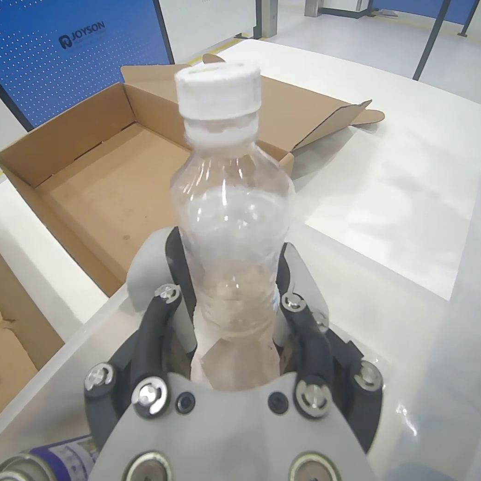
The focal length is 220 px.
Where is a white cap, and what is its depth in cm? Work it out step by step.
Location: (220, 89)
Opposite edges: (177, 94), (260, 87)
Apparent size = √((260 − 177)² + (94 − 87)²) = 83 px
Real size ≈ 3.0 cm
Depth = focal length × real size ÷ apparent size = 220 × 3.0 ÷ 83 = 8.0 cm
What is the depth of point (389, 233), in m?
0.250
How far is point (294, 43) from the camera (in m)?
2.429
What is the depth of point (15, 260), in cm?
26.4
